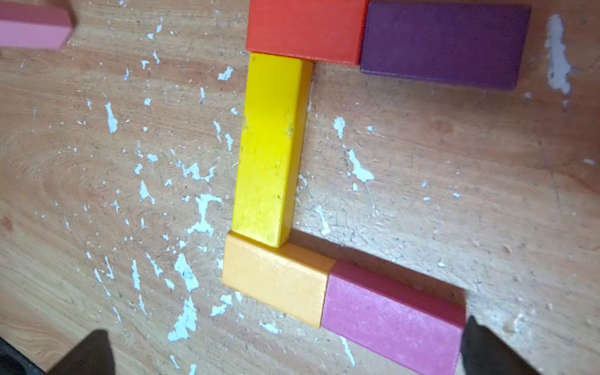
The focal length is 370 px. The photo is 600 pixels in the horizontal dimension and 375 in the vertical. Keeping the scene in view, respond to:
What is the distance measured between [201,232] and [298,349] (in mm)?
85

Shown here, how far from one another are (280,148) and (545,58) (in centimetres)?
11.6

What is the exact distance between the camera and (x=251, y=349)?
23.4 centimetres

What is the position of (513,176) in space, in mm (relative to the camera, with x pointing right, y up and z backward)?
(87, 5, -155)

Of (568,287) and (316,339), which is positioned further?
(316,339)

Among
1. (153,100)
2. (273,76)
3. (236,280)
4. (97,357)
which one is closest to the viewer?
(97,357)

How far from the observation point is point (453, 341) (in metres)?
0.165

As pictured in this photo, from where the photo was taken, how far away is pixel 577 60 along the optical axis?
0.137 meters

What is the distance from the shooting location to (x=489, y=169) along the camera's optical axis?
15.8 cm

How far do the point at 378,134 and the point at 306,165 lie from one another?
4.1 cm

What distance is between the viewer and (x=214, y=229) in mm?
228

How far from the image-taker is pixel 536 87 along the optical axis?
144mm

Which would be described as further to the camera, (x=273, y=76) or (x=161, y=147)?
(x=161, y=147)

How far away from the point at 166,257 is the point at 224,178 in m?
0.074

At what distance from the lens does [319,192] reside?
194mm

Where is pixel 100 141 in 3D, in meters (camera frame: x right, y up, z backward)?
(-0.145, 0.032, -0.259)

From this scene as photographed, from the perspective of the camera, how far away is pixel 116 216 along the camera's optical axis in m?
0.265

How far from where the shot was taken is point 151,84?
8.98 inches

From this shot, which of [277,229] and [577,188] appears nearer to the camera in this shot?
[577,188]

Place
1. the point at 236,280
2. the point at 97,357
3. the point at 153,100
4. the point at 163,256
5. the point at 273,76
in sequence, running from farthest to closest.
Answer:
1. the point at 163,256
2. the point at 153,100
3. the point at 236,280
4. the point at 273,76
5. the point at 97,357

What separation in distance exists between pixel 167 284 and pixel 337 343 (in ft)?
0.397

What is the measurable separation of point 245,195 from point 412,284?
9.1cm

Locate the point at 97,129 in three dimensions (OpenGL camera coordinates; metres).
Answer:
(-0.146, 0.040, -0.257)
